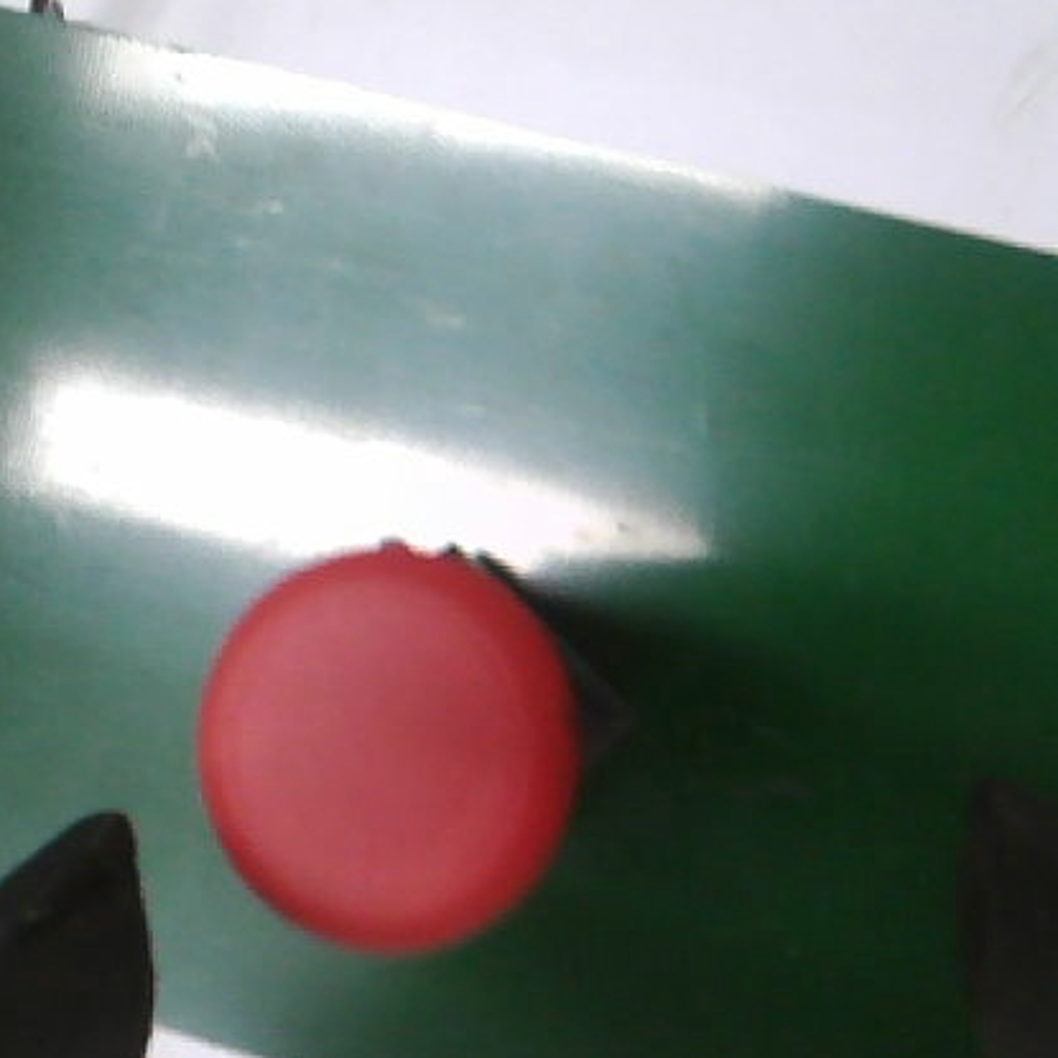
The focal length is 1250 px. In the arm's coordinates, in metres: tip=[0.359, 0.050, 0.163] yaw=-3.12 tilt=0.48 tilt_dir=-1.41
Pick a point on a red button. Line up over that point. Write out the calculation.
Red button: at (386, 743)
Spot straight below the gripper: (608, 818)
Error right in the image ≈ -0.019 m
Error up in the image ≈ 0.014 m
Image right, in the arm's axes = (cos(yaw), sin(yaw)) = (cos(-3.12), sin(-3.12)) = (-1.000, -0.022)
Image up, in the arm's axes = (-sin(yaw), cos(yaw)) = (0.022, -1.000)
Move = error right × image right + error up × image up = -0.019 × (-1.000, -0.022) + 0.014 × (0.022, -1.000) = (0.019, -0.014) m
Goal = tip + move = (0.359, 0.050) + (0.019, -0.014) = (0.378, 0.036) m
Distance to move = √(0.019² + (-0.014)²) = 0.024 m
Lined up to begin with (within 0.02 m)? 0.024 ≥ 0.02, so no
